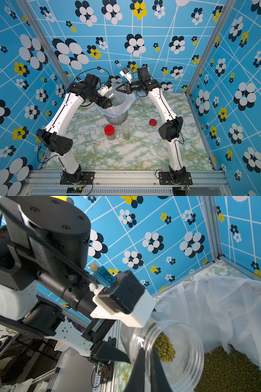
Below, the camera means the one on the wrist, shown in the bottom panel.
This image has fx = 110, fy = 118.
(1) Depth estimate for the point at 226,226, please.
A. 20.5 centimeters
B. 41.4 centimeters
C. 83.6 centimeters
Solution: B
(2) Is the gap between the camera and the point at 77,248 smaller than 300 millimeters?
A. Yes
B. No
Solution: A
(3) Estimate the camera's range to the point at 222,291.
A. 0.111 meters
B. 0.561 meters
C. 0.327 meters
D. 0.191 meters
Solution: D
